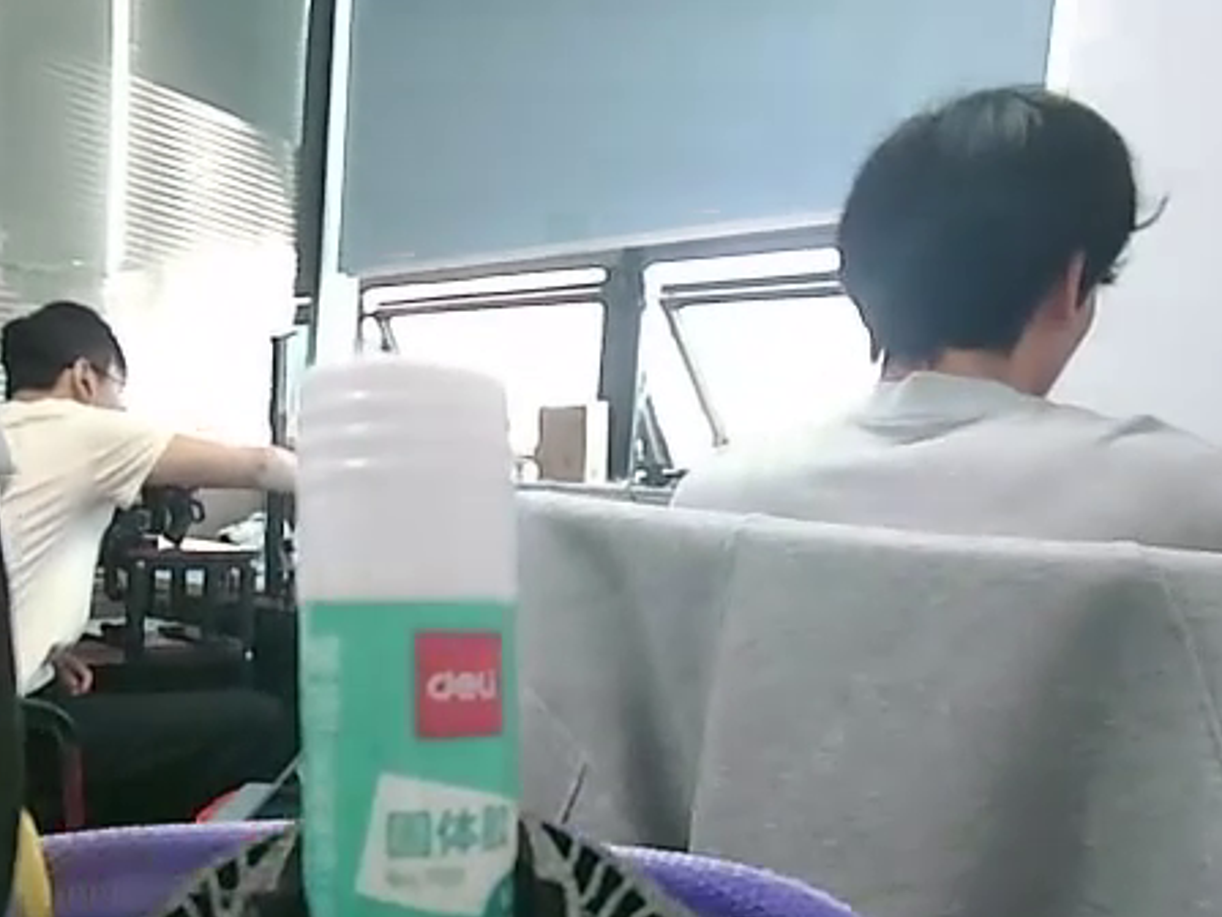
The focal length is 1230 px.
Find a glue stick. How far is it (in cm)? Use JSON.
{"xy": [407, 582], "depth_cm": 12.0}
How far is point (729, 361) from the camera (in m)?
2.906
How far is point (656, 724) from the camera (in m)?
0.759
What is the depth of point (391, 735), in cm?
12.0
